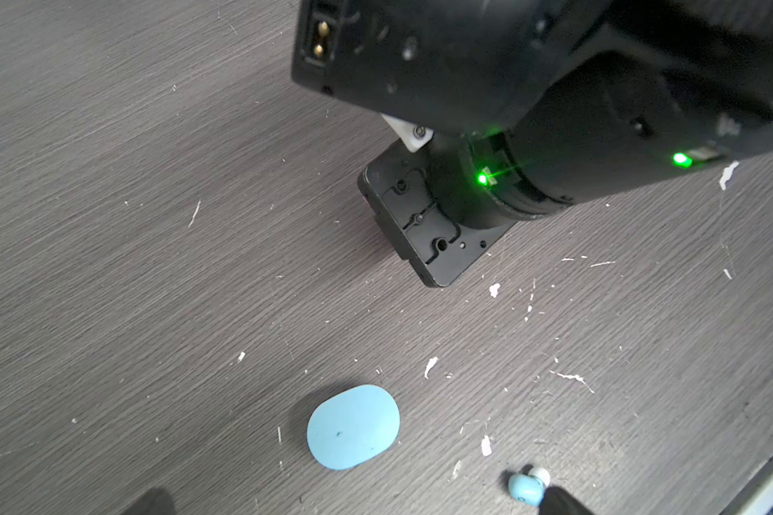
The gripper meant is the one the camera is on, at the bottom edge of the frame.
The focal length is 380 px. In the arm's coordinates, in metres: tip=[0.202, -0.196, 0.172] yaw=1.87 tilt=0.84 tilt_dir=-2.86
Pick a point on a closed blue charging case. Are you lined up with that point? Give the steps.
Closed blue charging case: at (352, 425)
Where the gripper would land if it went straight down: (344, 477)
Gap right in the image ≈ 0.004 m
Gap up in the image ≈ 0.028 m
Image right, in the arm's axes = (cos(yaw), sin(yaw)) = (cos(1.87), sin(1.87)) = (-0.295, 0.956)
Image up, in the arm's axes = (-sin(yaw), cos(yaw)) = (-0.956, -0.295)
Move = gap right * image right + gap up * image up = 0.004 * (-0.295, 0.956) + 0.028 * (-0.956, -0.295) = (-0.028, -0.004) m
New position = tip + move = (0.202, -0.196) + (-0.028, -0.004) = (0.174, -0.200) m
Distance to move = sqrt((-0.028)^2 + (-0.004)^2) = 0.028 m
Lined up (within 0.02 m)? 0.028 >= 0.02, so no
